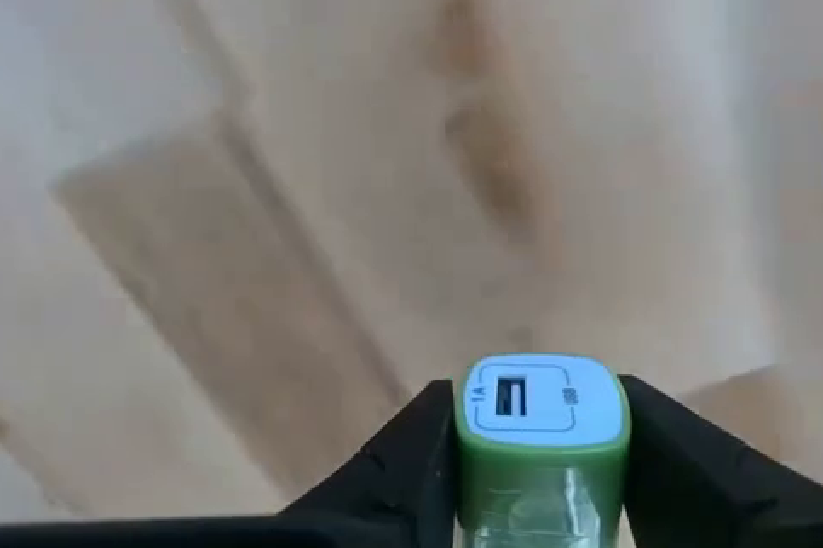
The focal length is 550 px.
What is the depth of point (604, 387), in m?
0.094
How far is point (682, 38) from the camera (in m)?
0.105
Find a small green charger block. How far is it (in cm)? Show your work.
Position in the image: (542, 492)
Edges: (461, 484), (624, 478)
Size in the image = √((624 - 461)² + (484 - 478)²) = 163 px
Physical size ≈ 2.5 cm
Distance = focal length · physical size / size in the image = 550 · 2.5 / 163 = 8.4 cm
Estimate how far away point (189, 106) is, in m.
0.101
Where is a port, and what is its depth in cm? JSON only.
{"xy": [522, 399], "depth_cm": 9.1}
